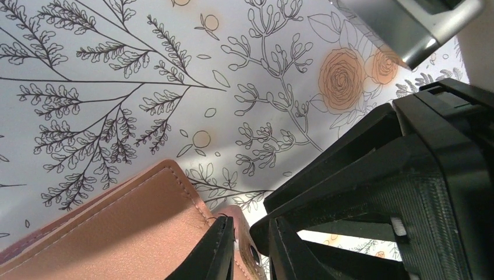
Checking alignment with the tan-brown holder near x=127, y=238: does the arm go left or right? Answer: left
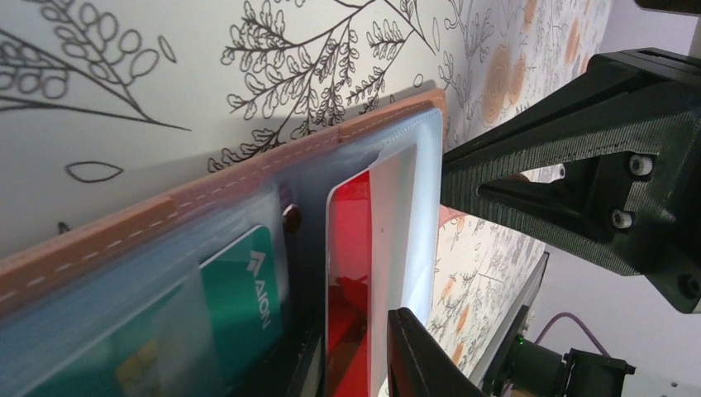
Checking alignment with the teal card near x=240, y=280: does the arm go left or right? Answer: left
